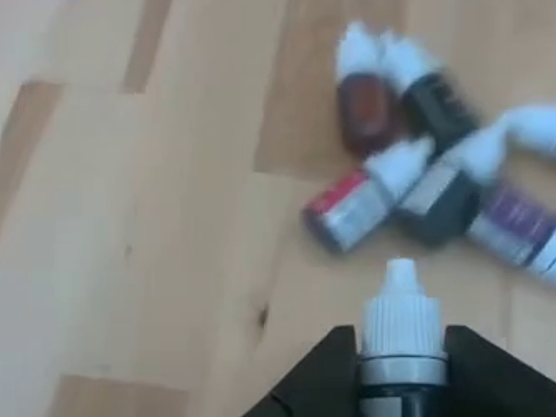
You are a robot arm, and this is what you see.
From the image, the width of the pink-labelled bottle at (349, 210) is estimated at 0.016 meters.
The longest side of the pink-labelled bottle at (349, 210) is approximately 0.048 meters.
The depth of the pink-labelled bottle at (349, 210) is 0.161 meters.
